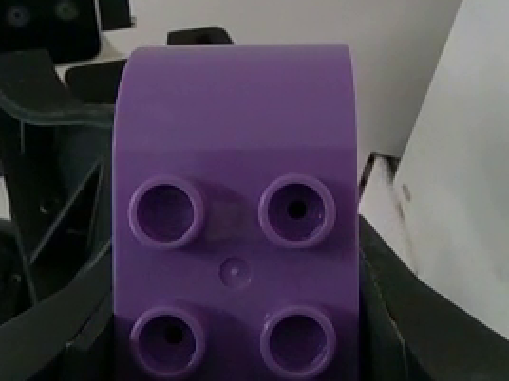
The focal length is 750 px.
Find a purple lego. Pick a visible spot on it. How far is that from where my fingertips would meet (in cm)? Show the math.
Where the fingertips would meet: at (258, 229), depth ≈ 14.9 cm
Purple lego: at (236, 135), depth ≈ 9.6 cm
Forward = object depth - fingertip depth = 9.6 - 14.9 = -5.3 cm
Right of the fingertips ≈ -0.1 cm
Down from the fingertips ≈ -1.9 cm
Total distance = sqrt(forward^2 + right^2 + down^2) = sqrt((-5.3)^2 + (-0.1)^2 + (-1.9)^2) = 5.6 cm
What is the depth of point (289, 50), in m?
0.107
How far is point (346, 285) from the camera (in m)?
0.096
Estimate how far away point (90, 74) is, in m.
0.264
